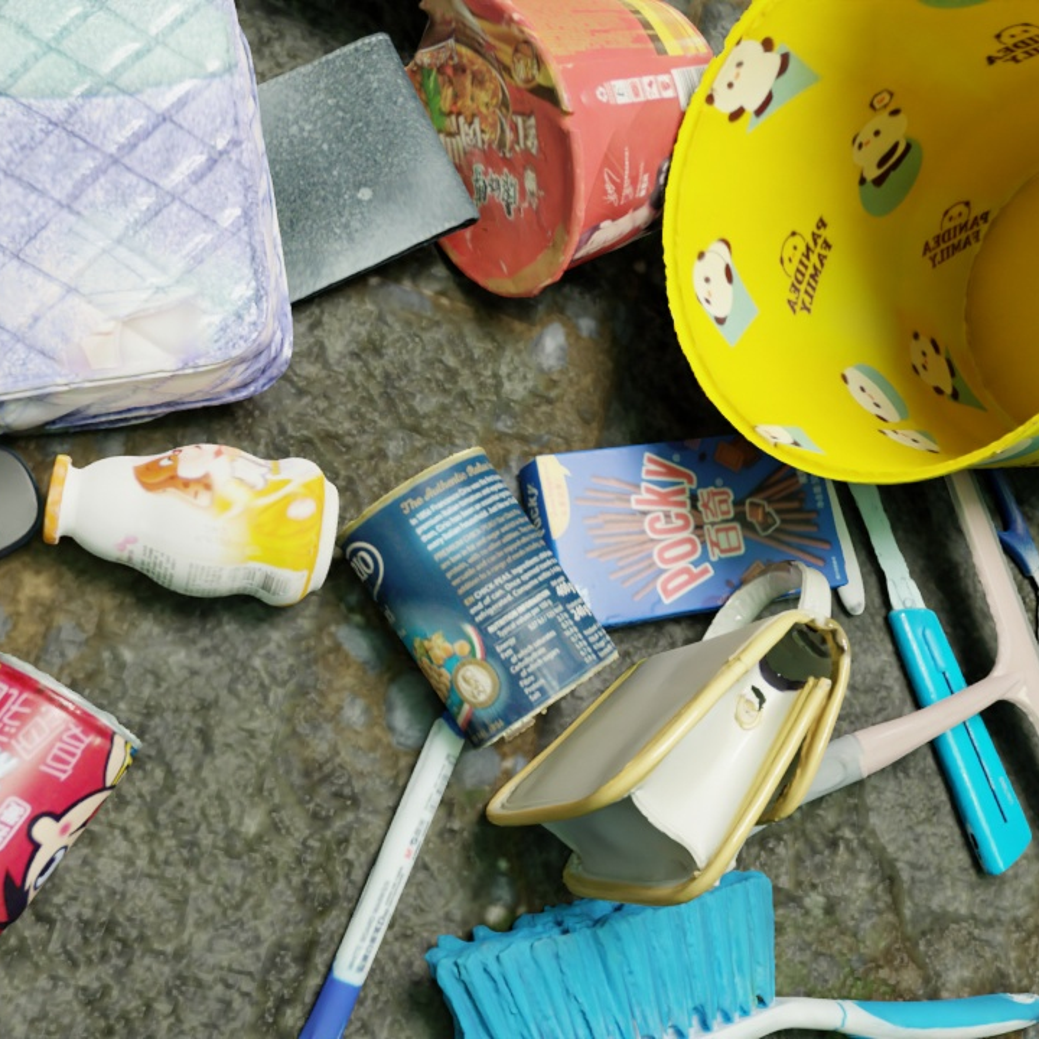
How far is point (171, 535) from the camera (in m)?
0.507
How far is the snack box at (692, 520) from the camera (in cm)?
65.3
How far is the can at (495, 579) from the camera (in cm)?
57.1
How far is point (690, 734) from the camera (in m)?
0.528
